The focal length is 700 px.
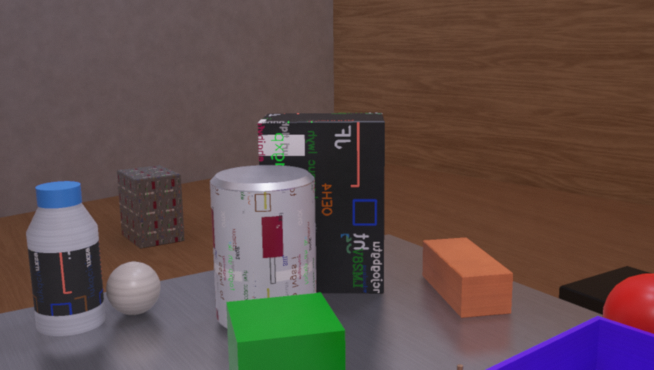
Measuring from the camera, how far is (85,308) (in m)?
0.500

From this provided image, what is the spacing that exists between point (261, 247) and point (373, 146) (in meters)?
0.129

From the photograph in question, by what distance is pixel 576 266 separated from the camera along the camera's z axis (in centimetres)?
271.1

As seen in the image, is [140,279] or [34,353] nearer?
[34,353]

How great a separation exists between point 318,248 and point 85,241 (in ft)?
0.584

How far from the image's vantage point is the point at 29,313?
537 millimetres

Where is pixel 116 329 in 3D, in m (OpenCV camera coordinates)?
(-0.152, 0.104, 0.506)

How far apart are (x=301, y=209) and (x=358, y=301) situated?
0.114 meters

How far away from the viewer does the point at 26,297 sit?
2464mm

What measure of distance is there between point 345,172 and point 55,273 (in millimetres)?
223

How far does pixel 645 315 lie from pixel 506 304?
0.119m

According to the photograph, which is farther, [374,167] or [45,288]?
[374,167]

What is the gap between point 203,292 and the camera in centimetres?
57.6

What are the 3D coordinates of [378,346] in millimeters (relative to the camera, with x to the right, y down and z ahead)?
(35, 109, 473)

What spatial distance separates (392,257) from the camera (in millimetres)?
660

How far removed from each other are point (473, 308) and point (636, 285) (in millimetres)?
122

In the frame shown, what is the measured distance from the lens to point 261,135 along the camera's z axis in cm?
54.4

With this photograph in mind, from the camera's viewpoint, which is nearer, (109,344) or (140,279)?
(109,344)

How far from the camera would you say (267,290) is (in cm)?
47.8

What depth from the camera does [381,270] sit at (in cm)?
56.3

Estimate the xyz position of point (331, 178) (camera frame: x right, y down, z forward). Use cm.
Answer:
(0.3, -0.5, 54.9)
